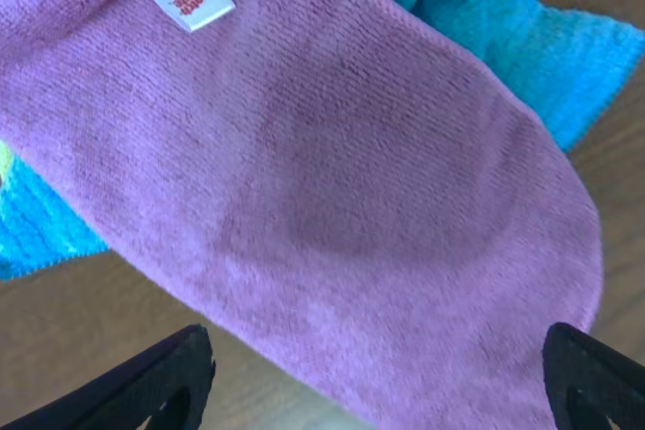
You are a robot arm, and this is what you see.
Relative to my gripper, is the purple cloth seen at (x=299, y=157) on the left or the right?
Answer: left
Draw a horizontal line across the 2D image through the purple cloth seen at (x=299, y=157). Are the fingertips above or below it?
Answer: below
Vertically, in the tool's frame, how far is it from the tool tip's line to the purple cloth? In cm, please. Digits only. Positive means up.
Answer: 3.1
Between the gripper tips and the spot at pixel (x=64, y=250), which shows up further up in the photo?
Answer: the spot at pixel (x=64, y=250)
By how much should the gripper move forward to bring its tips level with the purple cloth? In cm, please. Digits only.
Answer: 6.4
